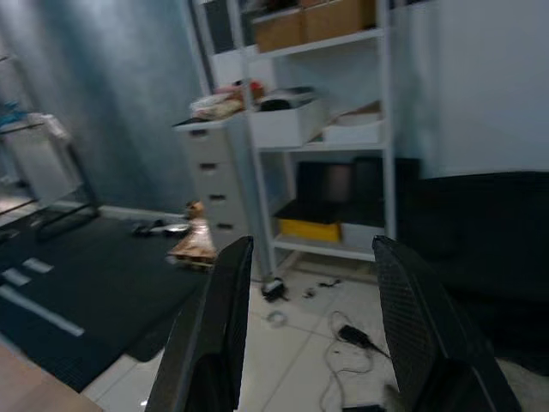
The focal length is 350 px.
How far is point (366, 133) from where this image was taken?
1.103 meters

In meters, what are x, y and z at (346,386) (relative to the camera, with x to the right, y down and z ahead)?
(0.205, 0.533, 0.993)

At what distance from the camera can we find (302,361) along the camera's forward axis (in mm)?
1096

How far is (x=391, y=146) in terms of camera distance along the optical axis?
3.537 feet

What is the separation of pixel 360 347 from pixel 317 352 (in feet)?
0.453

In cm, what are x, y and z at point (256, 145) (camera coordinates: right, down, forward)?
(-7.6, -21.6, 131.0)

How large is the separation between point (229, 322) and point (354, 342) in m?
1.166

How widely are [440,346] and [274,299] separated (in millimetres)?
1363

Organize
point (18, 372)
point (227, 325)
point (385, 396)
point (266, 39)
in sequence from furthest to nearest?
point (266, 39), point (385, 396), point (18, 372), point (227, 325)

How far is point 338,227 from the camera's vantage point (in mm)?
1293

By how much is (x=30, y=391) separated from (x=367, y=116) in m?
1.054

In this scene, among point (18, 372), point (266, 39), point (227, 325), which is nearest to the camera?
point (227, 325)

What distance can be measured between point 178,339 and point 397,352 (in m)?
0.053

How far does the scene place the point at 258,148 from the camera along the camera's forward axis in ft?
4.294

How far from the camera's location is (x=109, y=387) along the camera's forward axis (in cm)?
109.2

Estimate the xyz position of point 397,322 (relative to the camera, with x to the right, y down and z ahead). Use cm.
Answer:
(3.1, 3.0, 8.6)

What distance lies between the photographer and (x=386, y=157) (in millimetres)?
1090

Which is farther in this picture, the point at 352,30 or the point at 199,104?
the point at 199,104

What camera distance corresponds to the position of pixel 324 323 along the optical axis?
4.021ft

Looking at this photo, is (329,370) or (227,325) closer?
(227,325)

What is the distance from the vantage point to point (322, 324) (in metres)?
1.218

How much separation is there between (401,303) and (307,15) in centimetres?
121.6

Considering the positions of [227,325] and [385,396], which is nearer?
[227,325]
